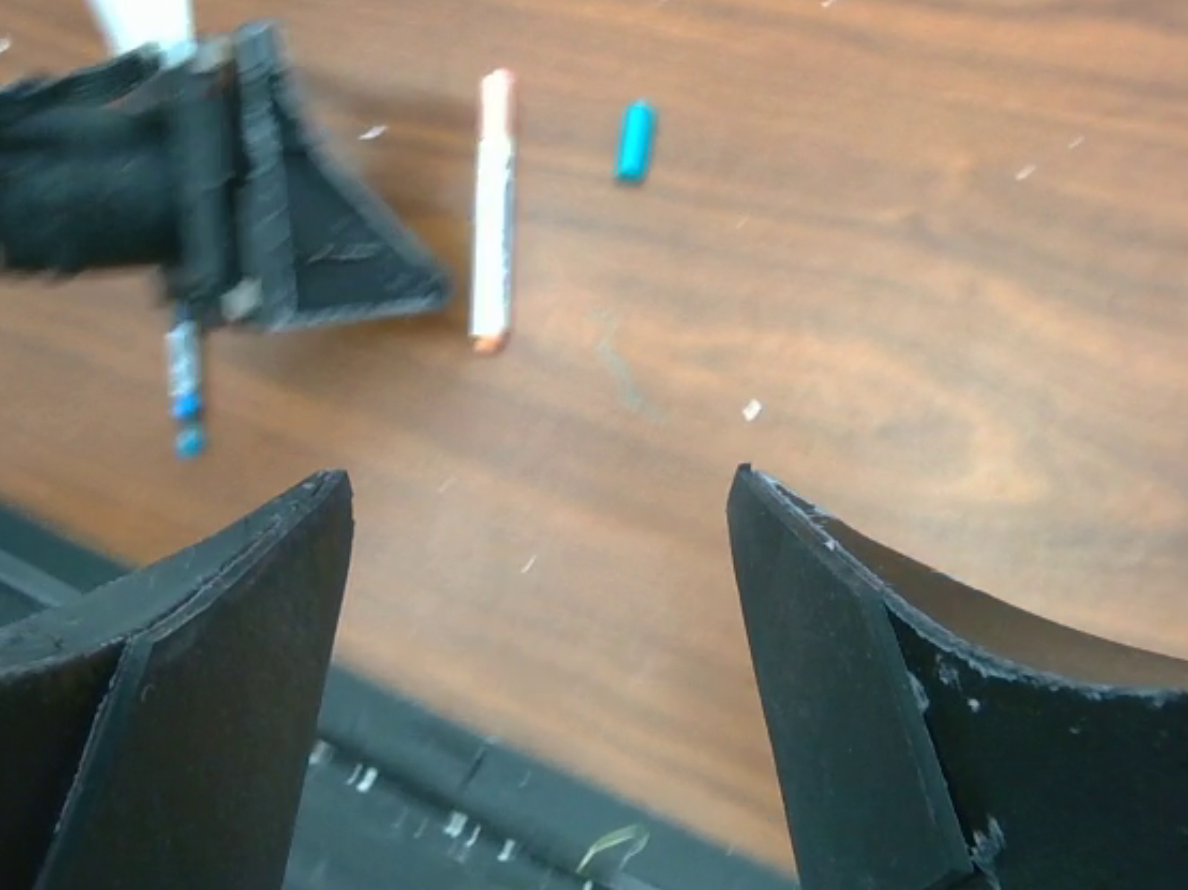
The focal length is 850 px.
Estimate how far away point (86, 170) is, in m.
0.258
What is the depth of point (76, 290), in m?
0.417
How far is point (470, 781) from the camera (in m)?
0.346
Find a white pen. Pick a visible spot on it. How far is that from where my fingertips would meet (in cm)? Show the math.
Where the fingertips would meet: pixel (536, 490), depth ~ 14.9 cm
White pen: pixel (492, 267), depth ~ 36.0 cm
Ahead = object depth - fingertip depth = 36.0 - 14.9 = 21.1 cm
Right of the fingertips ~ -2.1 cm
Down from the fingertips ~ -7.0 cm
Total distance = sqrt(ahead**2 + right**2 + down**2) = sqrt(21.1**2 + (-2.1)**2 + (-7.0)**2) = 22.3 cm
